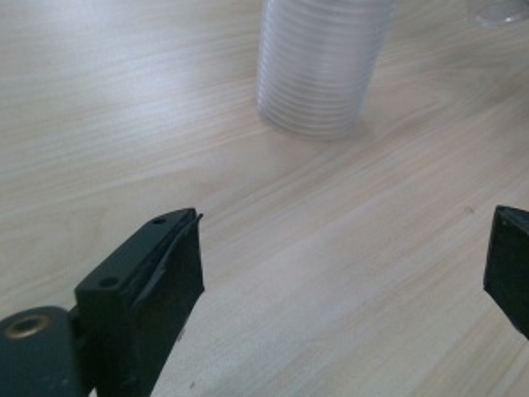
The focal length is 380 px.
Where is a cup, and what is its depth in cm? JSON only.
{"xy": [323, 27], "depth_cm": 18.9}
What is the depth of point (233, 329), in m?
0.157
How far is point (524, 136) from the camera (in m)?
0.290
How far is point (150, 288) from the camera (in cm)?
7.1
